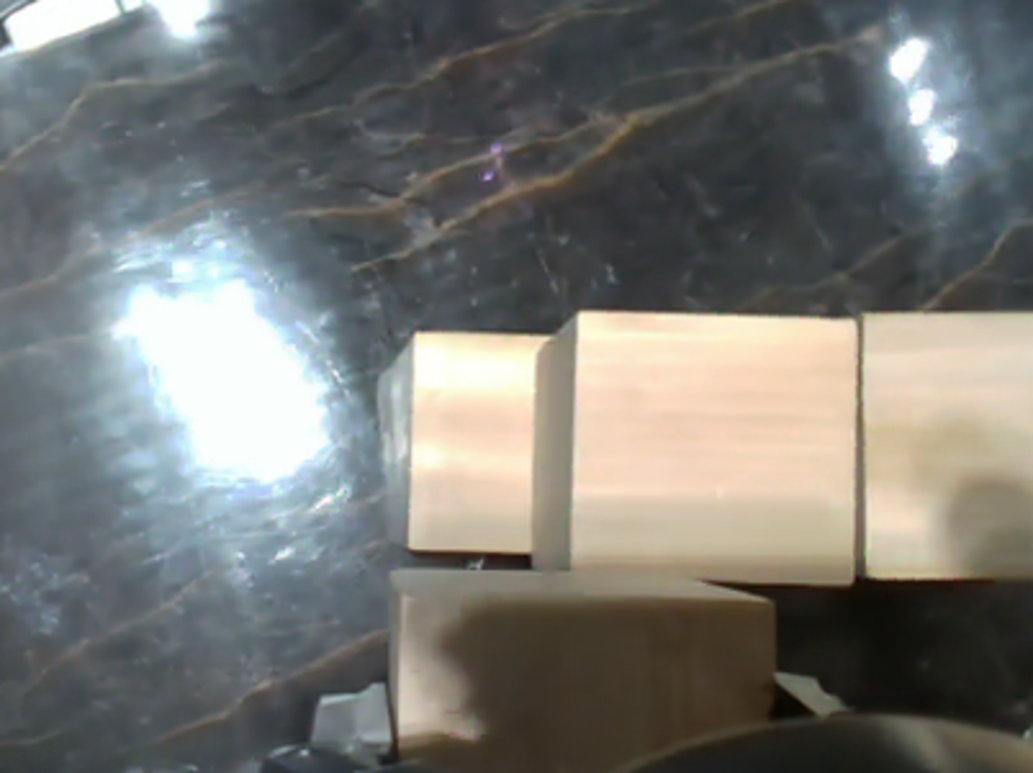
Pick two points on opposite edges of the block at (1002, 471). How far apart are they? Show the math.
True span ≈ 5.7 cm
Edges: (1002, 314), (1002, 576)
Span in pixels = 576 − 314 = 262 px
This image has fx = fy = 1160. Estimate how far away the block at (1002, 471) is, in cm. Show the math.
Distance = focal length × true span ÷ span in pixels = 1160 × 5.7 ÷ 262 = 25.2 cm
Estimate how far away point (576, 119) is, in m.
0.371
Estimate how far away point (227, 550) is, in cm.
36.3
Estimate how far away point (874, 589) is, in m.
0.367
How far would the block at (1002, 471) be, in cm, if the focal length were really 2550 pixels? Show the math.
Distance = focal length × true span ÷ span in pixels = 2550 × 5.7 ÷ 262 = 55.5 cm
